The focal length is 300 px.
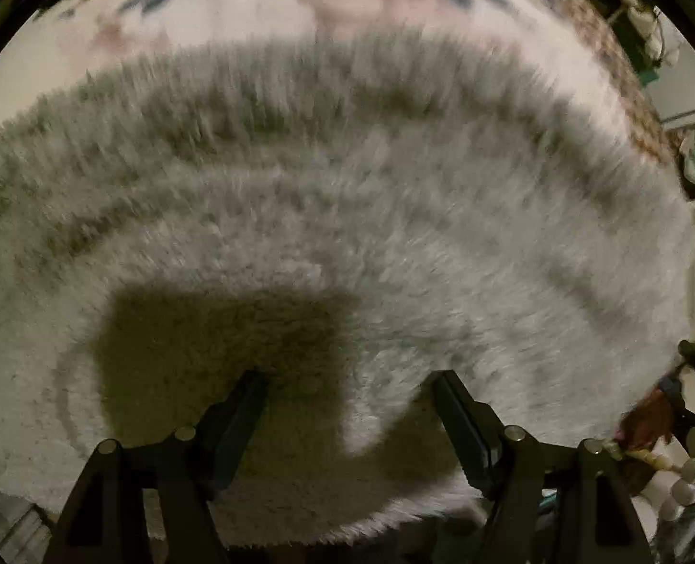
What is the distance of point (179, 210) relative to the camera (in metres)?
0.15

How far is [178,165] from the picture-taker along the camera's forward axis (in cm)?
15.6

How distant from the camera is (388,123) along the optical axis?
17.7cm

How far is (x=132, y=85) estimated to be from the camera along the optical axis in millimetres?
134

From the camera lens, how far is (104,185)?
5.73 inches

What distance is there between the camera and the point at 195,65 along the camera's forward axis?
137 mm

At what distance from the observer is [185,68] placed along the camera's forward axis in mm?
137

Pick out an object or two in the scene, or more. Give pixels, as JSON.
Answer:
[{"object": "floral cream blanket", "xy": [50, 62]}]

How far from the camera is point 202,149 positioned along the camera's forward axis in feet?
0.52

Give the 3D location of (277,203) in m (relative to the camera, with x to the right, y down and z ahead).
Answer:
(-0.040, -0.046, 0.164)
